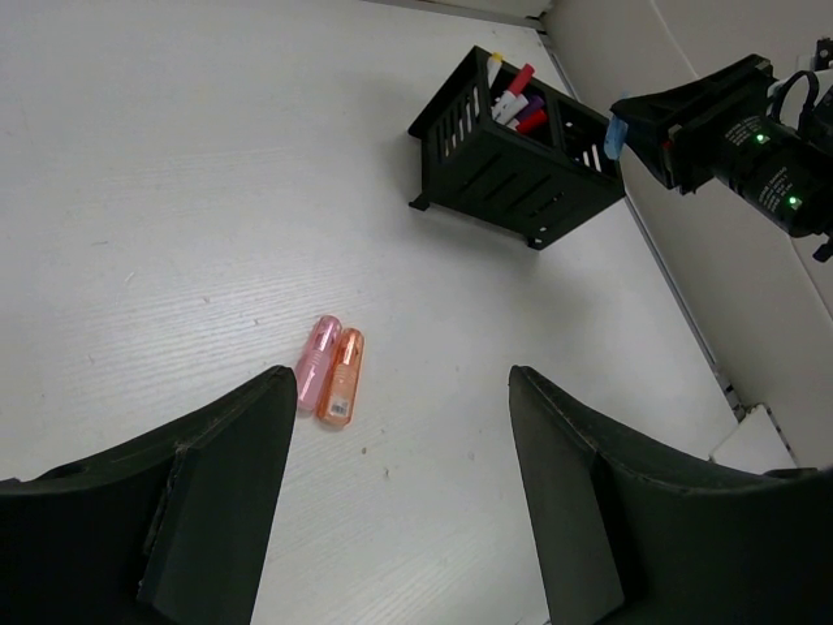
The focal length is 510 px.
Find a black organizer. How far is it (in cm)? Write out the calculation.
Pixel: (536, 185)
Edges: (422, 113), (598, 212)
Size in pixels = sqrt((598 - 422)**2 + (212 - 113)**2) = 202 px
Physical size ~ 21.7 cm
Distance from the camera = focal length * physical size / size in pixels = 510 * 21.7 / 202 = 54.8 cm
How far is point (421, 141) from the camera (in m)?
0.58
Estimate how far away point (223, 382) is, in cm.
37.7
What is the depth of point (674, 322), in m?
0.73
